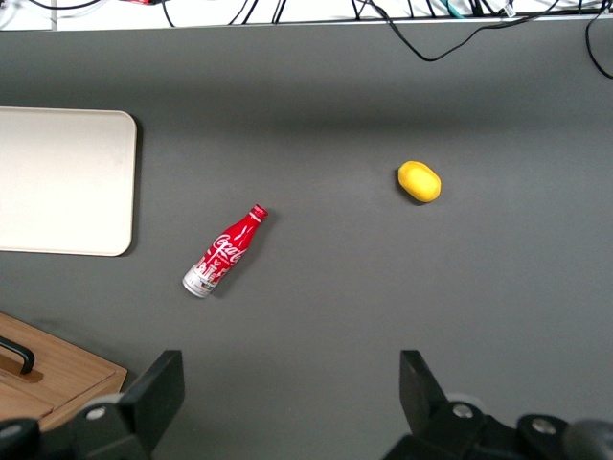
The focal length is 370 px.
distance from camera to the cabinet - 23.0 in
the spot at pixel (99, 252) depth - 27.0 in
